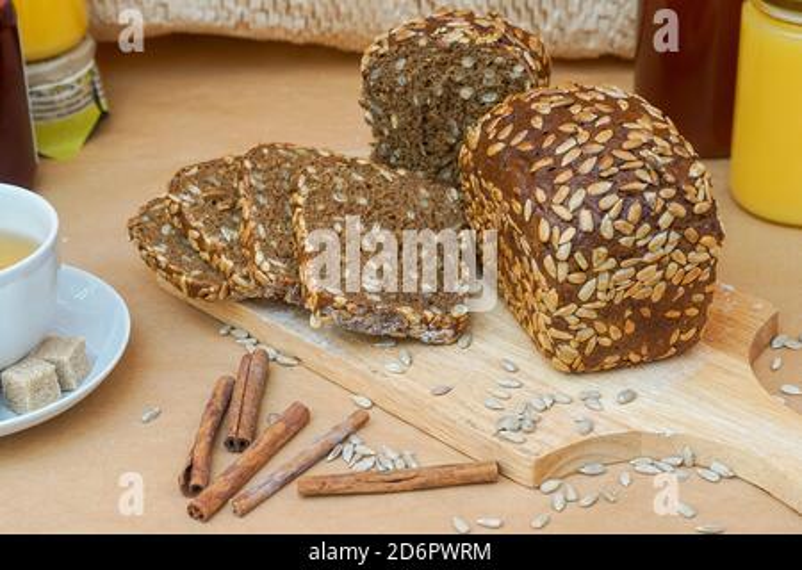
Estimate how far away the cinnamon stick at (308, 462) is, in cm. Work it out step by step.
Opposite edges: (233, 510), (368, 413)
Physical size ≈ 7.1 cm
Size in the image = √((368 − 233)² + (510 − 413)²) = 166 px
Focal length ≈ 2160 px
Depth = focal length × physical size / size in the image = 2160 × 7.1 / 166 = 92.4 cm
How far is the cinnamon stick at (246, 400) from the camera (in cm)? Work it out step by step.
Opposite edges: (257, 348), (235, 452)
Physical size ≈ 4.7 cm
Size in the image = √((257 − 235)² + (452 − 348)²) = 106 px
Depth = focal length × physical size / size in the image = 2160 × 4.7 / 106 = 95.8 cm
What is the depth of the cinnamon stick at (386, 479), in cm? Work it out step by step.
Opposite edges: (297, 489), (500, 471)
Physical size ≈ 8.6 cm
Size in the image = √((500 − 297)² + (489 − 471)²) = 204 px
Depth = focal length × physical size / size in the image = 2160 × 8.6 / 204 = 91.1 cm
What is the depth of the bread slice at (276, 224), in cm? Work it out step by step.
Opposite edges: (286, 143), (260, 298)
Physical size ≈ 7.3 cm
Size in the image = √((286 − 260)² + (298 − 143)²) = 157 px
Depth = focal length × physical size / size in the image = 2160 × 7.3 / 157 = 100.4 cm
